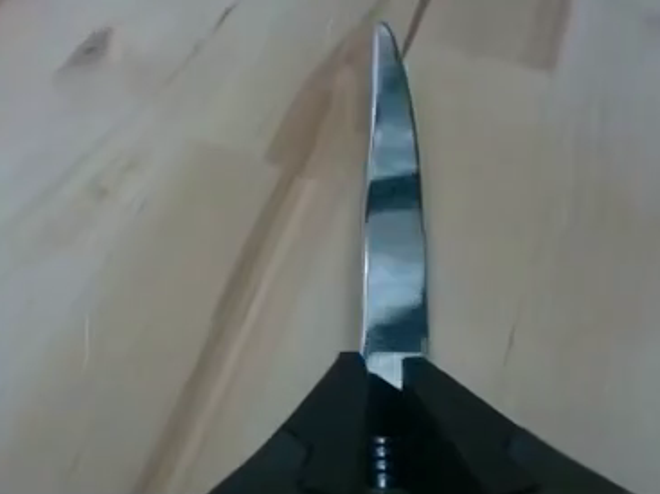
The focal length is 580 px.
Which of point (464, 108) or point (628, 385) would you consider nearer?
point (628, 385)

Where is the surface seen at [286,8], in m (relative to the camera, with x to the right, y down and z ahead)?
(-0.011, -0.062, 0.155)

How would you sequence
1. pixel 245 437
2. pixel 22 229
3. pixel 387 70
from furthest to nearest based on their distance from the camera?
1. pixel 387 70
2. pixel 22 229
3. pixel 245 437

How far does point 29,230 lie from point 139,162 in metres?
0.026

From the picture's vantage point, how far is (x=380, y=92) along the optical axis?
0.133 metres

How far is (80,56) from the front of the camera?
14.3 cm

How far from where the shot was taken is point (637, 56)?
15.0 cm

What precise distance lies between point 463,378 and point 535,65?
86 mm

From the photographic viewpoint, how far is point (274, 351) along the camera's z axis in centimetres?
10.5

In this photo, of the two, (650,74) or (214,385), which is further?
(650,74)

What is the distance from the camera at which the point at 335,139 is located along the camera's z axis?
13.2 centimetres

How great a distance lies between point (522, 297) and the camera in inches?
4.42

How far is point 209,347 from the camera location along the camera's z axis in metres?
0.105

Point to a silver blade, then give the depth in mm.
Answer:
(392, 220), 115 mm

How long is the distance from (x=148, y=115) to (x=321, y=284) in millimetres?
58

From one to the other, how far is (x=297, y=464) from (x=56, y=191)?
86 mm

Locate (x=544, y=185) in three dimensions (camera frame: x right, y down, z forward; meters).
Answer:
(0.046, -0.013, 0.127)

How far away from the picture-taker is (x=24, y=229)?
11.6 centimetres
